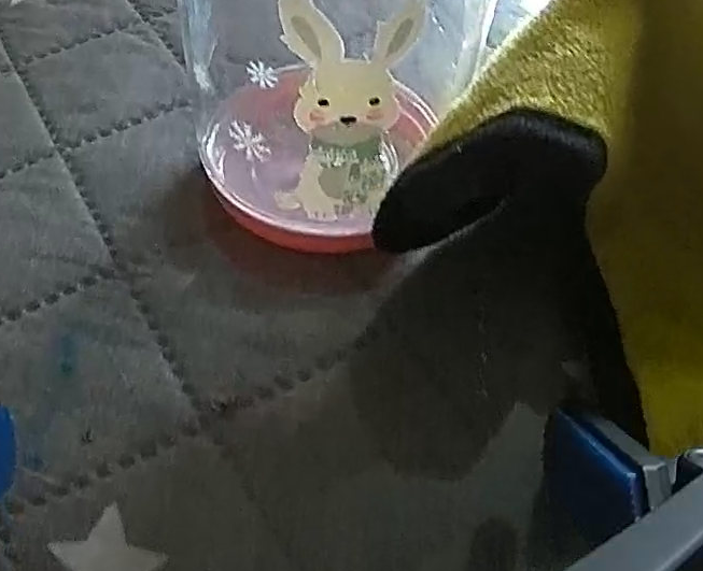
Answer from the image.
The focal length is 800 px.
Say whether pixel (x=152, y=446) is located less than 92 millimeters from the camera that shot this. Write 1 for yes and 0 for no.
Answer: 0
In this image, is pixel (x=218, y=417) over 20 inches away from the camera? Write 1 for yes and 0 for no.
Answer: 0
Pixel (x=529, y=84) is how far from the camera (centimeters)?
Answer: Its depth is about 16.3 centimeters.
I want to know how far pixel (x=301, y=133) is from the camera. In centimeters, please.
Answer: It's about 18.3 centimeters away.
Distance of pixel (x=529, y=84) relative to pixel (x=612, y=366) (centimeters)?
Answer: They're about 8.6 centimeters apart.
